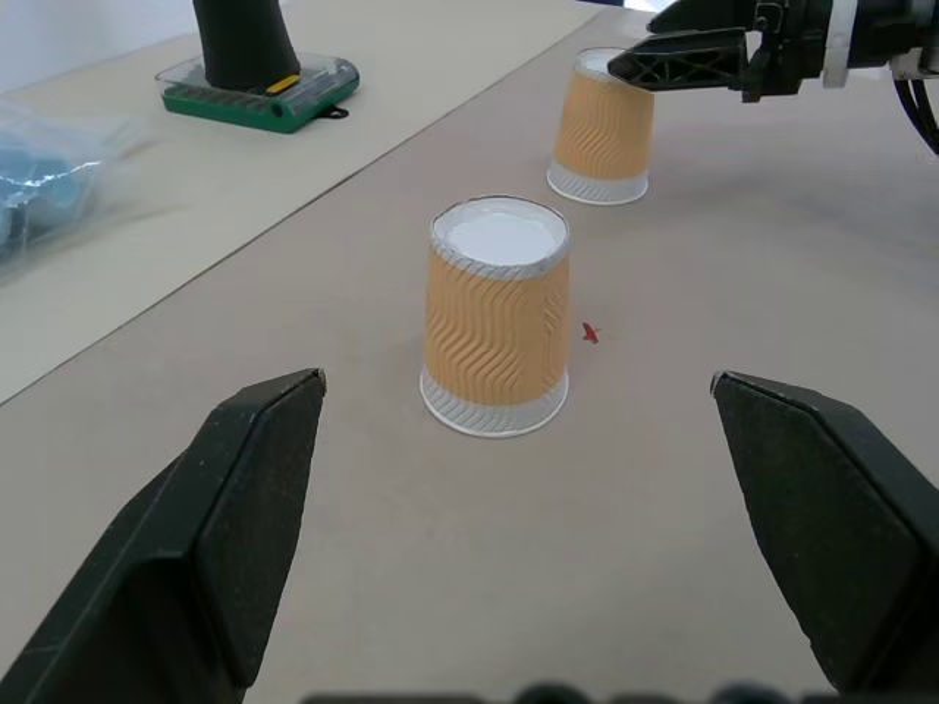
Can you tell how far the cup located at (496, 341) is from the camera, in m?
0.218 metres
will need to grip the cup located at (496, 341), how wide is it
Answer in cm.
5.6 centimetres
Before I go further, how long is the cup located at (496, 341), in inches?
3.9 inches
